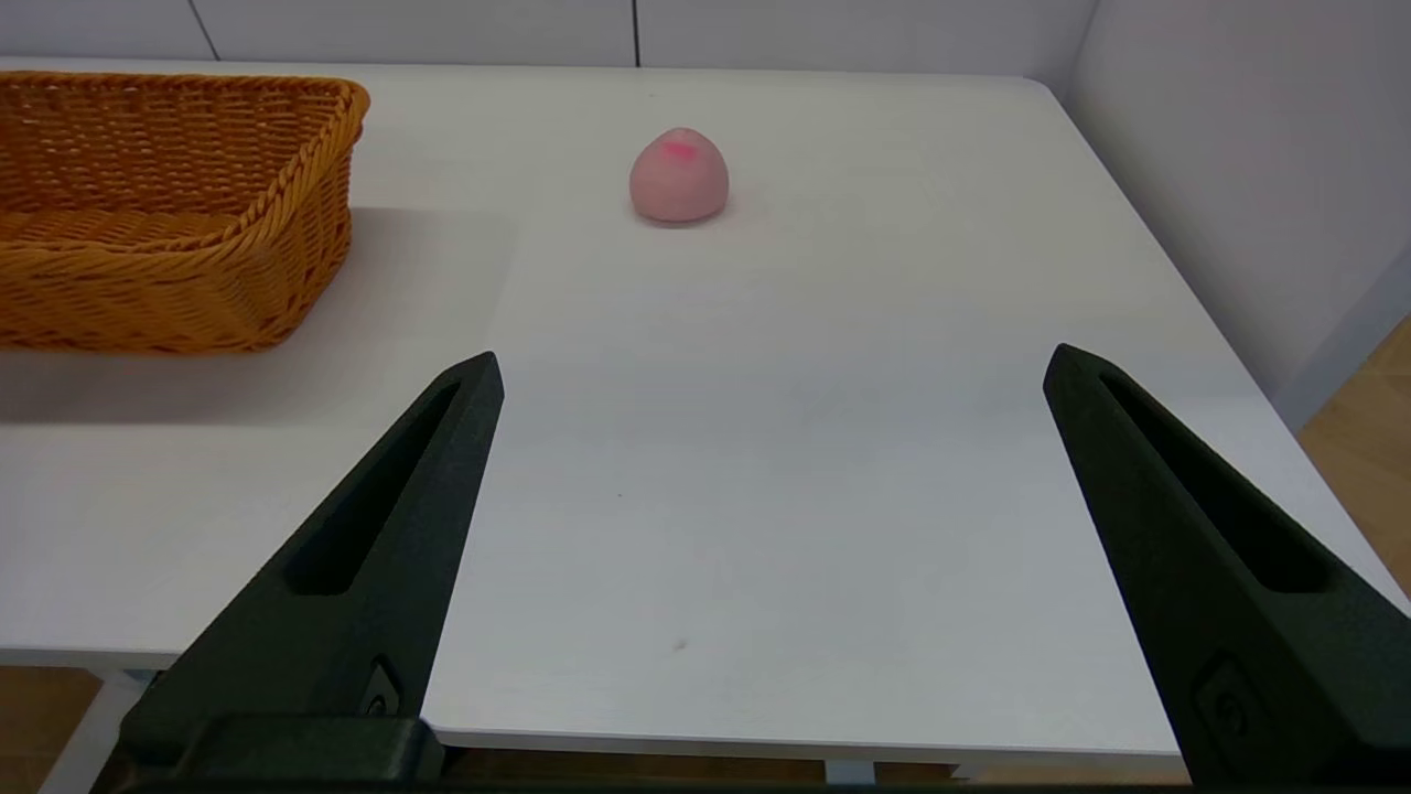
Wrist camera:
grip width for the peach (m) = 0.065
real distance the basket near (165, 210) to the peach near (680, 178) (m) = 0.347
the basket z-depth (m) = 0.473
